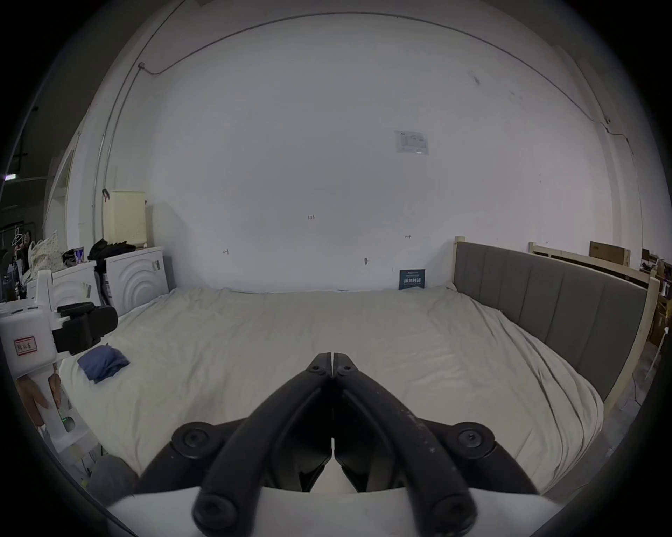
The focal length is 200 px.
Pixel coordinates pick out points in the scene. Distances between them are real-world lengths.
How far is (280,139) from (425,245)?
118.9 cm

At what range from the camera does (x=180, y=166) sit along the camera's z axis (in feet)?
3.798

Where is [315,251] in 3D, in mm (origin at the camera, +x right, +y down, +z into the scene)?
(-133, -112, 1252)

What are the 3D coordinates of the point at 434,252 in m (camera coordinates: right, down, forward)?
(0.650, -0.112, 1.209)

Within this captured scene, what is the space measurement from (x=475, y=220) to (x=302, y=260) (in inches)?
48.66

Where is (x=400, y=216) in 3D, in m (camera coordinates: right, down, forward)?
(0.403, -0.329, 1.183)

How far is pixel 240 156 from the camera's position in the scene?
3.740ft

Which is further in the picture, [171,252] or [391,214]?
[171,252]

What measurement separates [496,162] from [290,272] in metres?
1.749

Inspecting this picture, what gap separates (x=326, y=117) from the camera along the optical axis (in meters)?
1.065

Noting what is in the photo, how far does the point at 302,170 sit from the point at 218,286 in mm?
1036

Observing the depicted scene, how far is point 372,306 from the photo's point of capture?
0.932 meters

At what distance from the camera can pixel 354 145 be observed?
3.624 ft

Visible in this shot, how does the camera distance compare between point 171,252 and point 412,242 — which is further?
point 171,252

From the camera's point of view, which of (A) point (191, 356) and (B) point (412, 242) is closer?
(A) point (191, 356)

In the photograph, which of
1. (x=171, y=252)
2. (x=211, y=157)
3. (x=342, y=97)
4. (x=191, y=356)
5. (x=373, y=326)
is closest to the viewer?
(x=191, y=356)

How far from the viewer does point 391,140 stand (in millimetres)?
1084

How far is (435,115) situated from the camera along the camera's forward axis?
1011 mm

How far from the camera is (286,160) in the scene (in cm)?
114.1

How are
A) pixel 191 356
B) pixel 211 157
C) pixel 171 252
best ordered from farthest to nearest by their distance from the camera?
pixel 171 252
pixel 211 157
pixel 191 356

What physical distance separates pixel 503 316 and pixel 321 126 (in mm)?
1441

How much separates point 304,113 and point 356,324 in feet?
4.380

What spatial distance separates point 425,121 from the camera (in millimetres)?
1031
